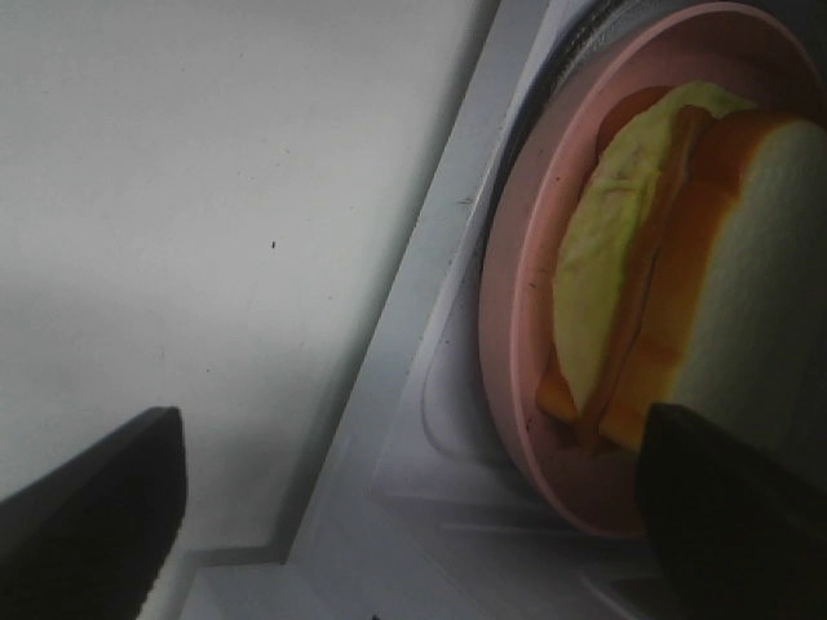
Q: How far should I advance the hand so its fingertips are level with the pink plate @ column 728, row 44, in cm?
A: approx. 17.0 cm
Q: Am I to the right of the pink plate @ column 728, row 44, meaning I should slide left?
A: no
